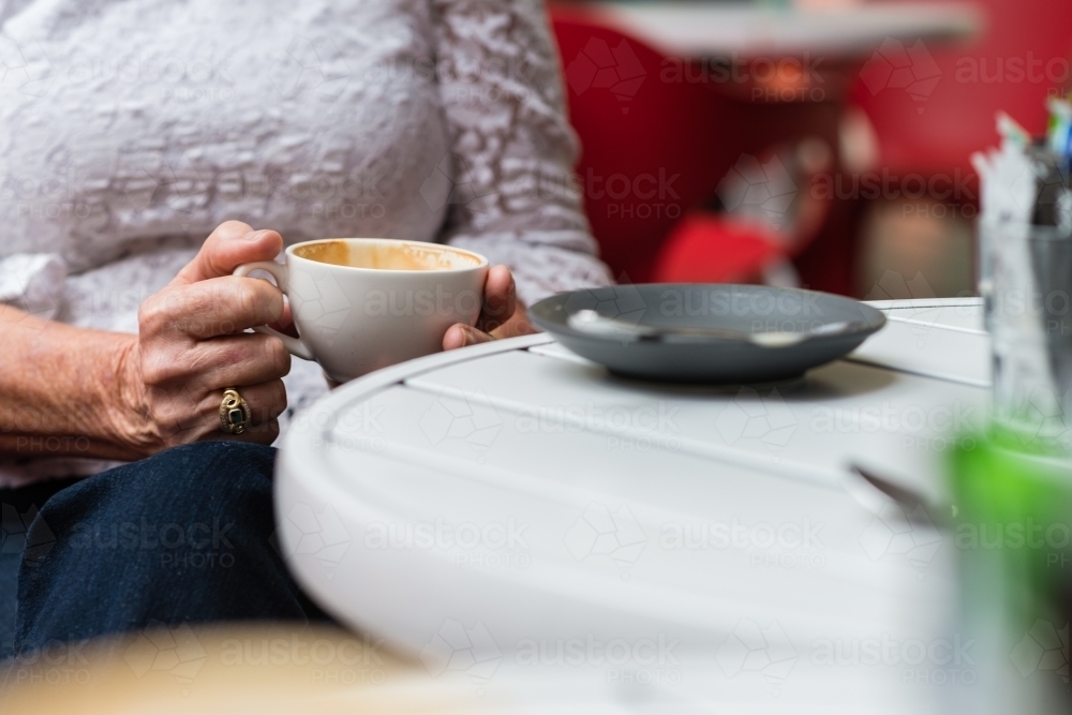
Judge whether the white coffee cup lies more than 20 inches away from the camera.
(a) Yes
(b) No
=> a
What's the z-distance of the grey saucer from the camera?
(a) 15.6 inches
(b) 30.5 inches
(c) 4.1 inches
(d) 8.0 inches
=> b
Give me the range from the camera to the spot at (144, 200).
(a) 40.4 inches
(b) 18.8 inches
=> a
How far off is the white coffee cup @ (374, 300) from the grey saucer @ (705, 328)?
(a) 6.0 inches
(b) 11.6 inches
=> a
